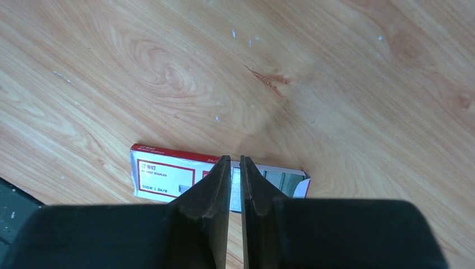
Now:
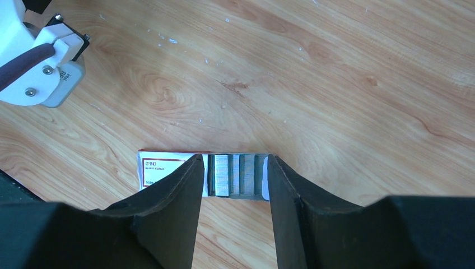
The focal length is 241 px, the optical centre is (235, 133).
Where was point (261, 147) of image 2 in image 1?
[293, 161]
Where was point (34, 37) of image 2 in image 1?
moved
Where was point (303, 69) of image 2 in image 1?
[375, 70]
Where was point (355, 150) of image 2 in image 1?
[406, 180]
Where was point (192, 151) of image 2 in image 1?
[204, 155]
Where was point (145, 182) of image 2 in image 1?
[142, 187]
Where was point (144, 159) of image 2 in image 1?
[139, 161]
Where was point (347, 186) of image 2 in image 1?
hidden
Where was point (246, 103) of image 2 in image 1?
[284, 105]
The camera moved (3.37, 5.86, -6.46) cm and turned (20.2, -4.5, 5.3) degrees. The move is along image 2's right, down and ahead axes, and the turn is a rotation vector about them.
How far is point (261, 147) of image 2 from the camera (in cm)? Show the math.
Same point in image 1: (293, 161)
Lens distortion: small
Corrected for the turn = (293, 161) rotated by (-20.2, 4.5, -5.3) degrees = (328, 249)
Shift in y = 249 - 147 = 102 px
Pixels from centre = 249 - 133 = 116 px
Depth = (focal length * move down - pixels from centre * move ahead) / shift = (241 * 5.86 - 116 * (-6.46)) / 102 = (1412.26 - (-749.36)) / 102 = 2161.62 / 102 = 21.2 cm
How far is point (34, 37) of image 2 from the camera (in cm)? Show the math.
Same point in image 1: it moved, so can't triangulate
Depth by eye ≈ 14.1 cm
